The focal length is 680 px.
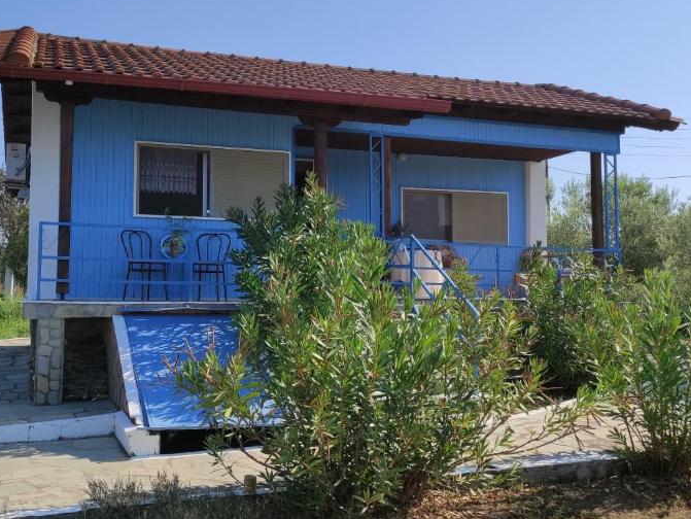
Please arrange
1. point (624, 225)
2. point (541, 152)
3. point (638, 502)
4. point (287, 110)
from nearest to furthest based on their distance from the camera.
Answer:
point (638, 502) → point (287, 110) → point (541, 152) → point (624, 225)

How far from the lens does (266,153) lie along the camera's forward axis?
9.75 meters

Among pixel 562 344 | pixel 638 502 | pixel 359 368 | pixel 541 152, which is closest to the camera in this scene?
pixel 359 368

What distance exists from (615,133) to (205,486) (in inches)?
386

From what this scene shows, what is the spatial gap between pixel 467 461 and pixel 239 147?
6460 mm

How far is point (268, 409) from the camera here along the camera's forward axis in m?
4.14

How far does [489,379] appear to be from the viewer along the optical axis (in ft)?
12.8

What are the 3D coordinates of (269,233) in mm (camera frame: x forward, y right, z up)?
(5448, -615, 212)

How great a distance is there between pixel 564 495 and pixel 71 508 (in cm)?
317

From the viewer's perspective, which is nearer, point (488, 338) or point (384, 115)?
point (488, 338)

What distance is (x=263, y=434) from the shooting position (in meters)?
4.08

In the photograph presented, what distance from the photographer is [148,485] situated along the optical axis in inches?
184

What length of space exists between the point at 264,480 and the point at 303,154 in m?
7.17

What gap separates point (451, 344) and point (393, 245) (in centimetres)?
584

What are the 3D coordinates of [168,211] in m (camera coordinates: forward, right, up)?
(9.05, -2.39, 0.65)

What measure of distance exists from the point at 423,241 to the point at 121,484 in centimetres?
772

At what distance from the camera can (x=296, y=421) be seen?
3704 mm

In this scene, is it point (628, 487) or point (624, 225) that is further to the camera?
point (624, 225)

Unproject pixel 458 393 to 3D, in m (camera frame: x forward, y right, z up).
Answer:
(3.89, 0.62, -0.75)

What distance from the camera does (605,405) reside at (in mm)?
4876

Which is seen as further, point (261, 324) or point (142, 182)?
point (142, 182)

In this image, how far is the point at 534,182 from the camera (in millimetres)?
12793

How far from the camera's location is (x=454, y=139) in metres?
10.7
